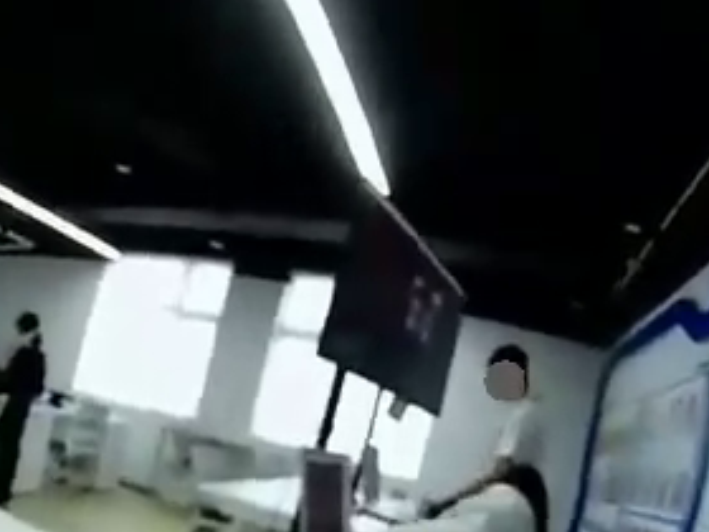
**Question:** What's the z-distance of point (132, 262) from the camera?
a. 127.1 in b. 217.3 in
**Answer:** b.

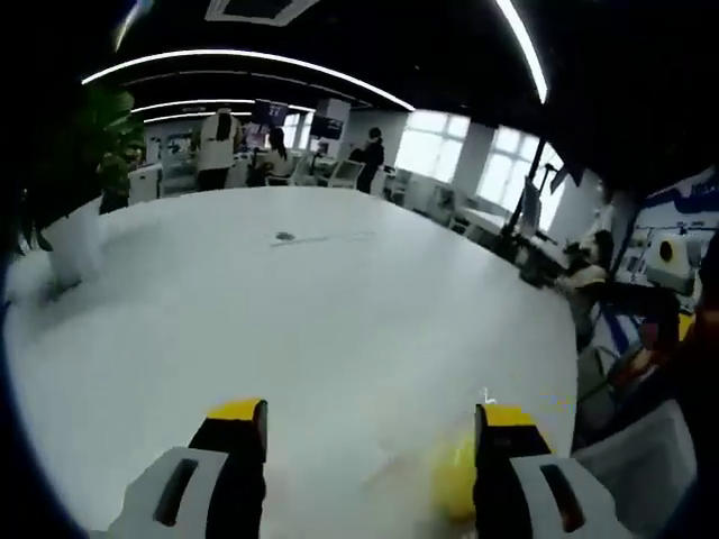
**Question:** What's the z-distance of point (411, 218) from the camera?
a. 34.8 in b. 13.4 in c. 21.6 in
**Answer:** a.

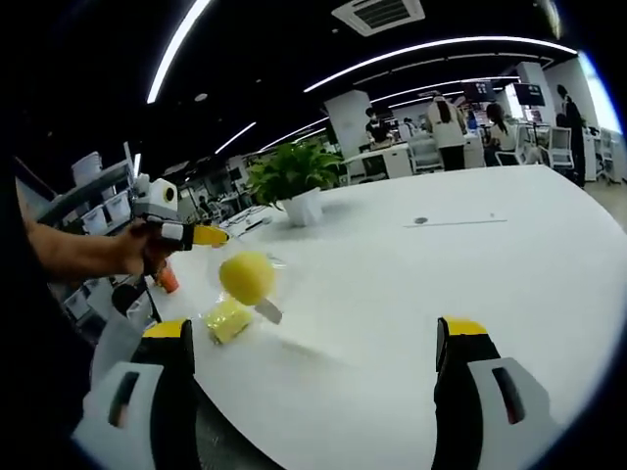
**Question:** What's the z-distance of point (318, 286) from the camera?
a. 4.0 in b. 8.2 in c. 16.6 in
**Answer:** c.

